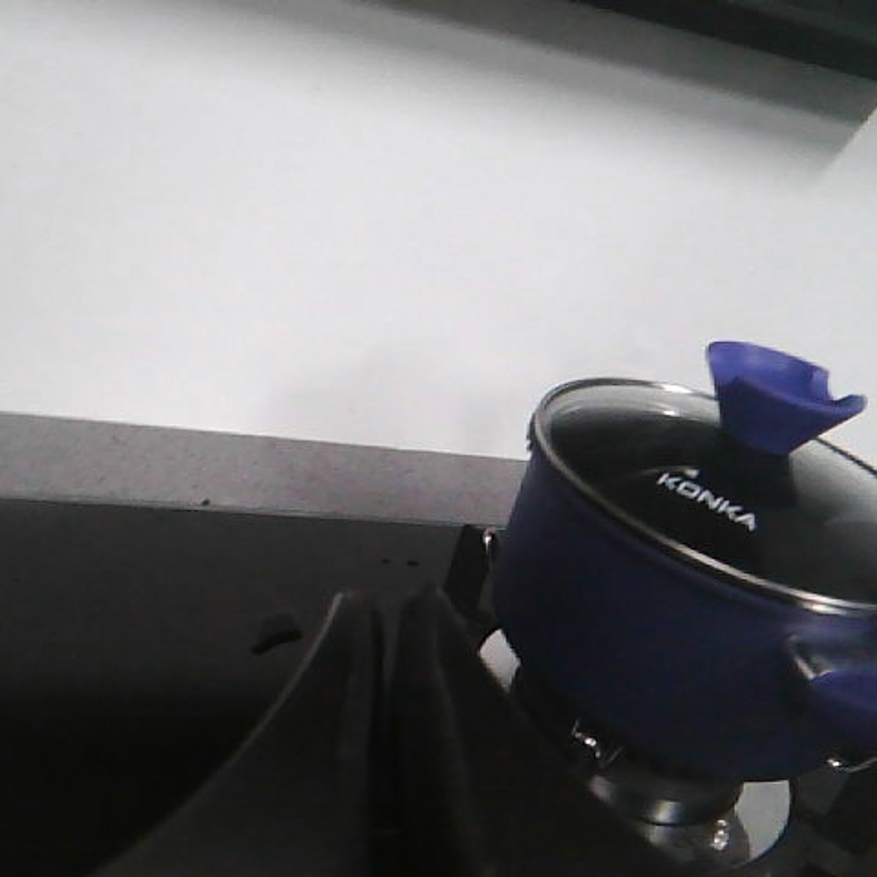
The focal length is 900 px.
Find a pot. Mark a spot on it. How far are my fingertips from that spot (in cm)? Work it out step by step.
Where the fingertips would meet: pixel (390, 658), depth ≈ 11.6 cm
Pot: pixel (715, 583), depth ≈ 29.3 cm
Ahead = object depth − fingertip depth = 29.3 − 11.6 = 17.7 cm
Right of the fingertips ≈ 10.4 cm
Down from the fingertips ≈ 2.6 cm
Distance = √(ahead² + right² + down²) = √(17.7² + 10.4² + 2.6²) = 20.7 cm
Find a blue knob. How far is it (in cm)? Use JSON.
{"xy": [777, 402], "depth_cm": 32.6}
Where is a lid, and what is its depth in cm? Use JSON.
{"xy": [718, 479], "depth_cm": 32.8}
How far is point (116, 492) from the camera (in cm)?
51.6
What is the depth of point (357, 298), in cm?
57.7
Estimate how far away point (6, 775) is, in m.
0.342
